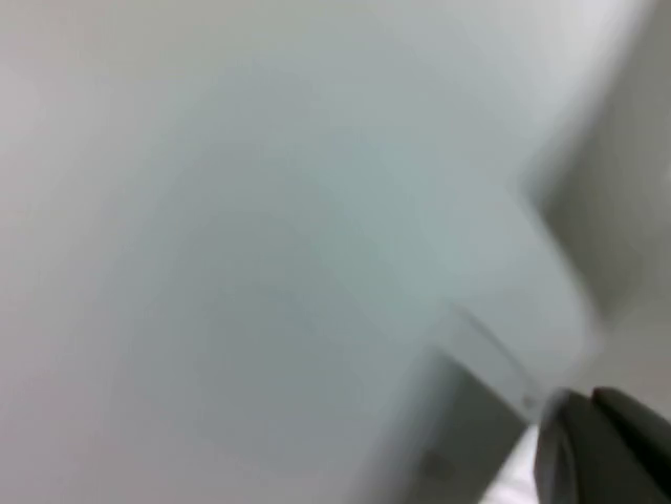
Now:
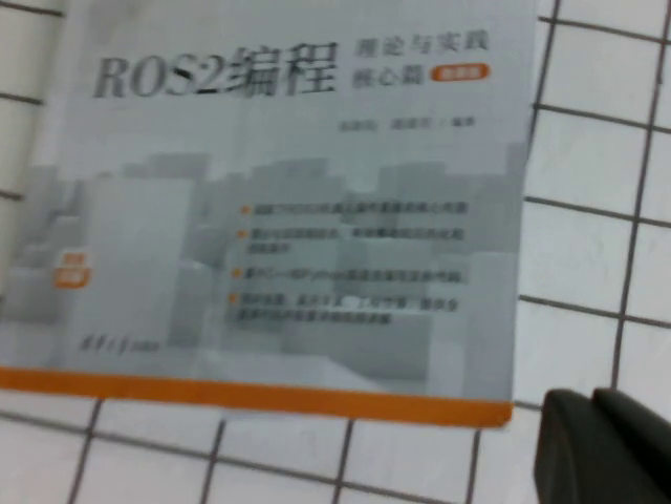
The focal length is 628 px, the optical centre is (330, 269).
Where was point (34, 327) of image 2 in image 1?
out of view
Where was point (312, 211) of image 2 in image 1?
out of view
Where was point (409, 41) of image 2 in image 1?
out of view
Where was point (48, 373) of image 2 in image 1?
out of view
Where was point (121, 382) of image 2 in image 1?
out of view
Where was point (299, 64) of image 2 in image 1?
out of view
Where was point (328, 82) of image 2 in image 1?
out of view
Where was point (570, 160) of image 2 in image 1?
out of view
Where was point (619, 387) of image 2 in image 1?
out of view
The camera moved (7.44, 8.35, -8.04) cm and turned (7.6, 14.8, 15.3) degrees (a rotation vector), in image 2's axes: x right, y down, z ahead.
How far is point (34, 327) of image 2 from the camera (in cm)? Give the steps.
In image 1: out of view, so can't triangulate
Estimated depth ~ 23.7 cm
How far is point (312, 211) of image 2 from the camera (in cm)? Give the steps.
In image 1: out of view, so can't triangulate
Estimated depth ~ 24.3 cm
